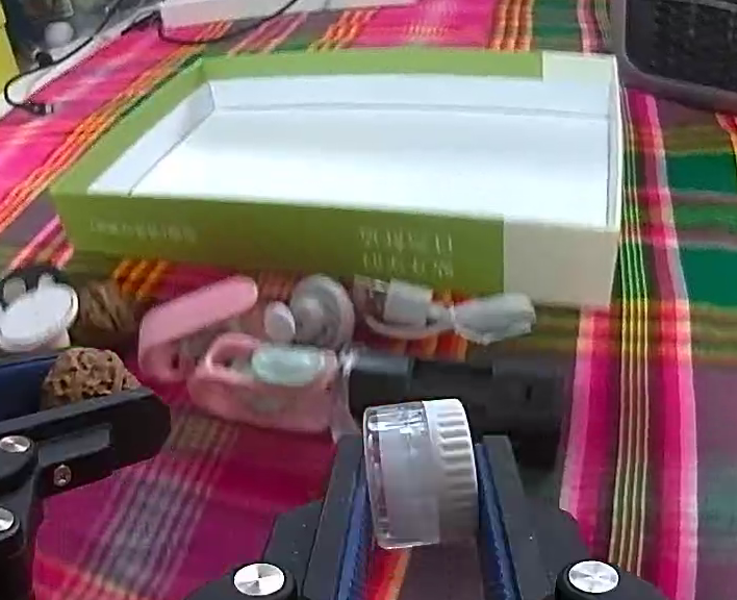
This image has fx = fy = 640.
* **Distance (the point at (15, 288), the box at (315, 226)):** 128 millimetres
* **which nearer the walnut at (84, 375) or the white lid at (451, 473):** the white lid
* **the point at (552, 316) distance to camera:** 215 millimetres
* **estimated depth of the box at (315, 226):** 224 millimetres
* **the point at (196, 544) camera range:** 170 millimetres
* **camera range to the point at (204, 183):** 313 millimetres
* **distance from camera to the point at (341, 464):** 109 millimetres
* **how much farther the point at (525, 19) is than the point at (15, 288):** 213 millimetres
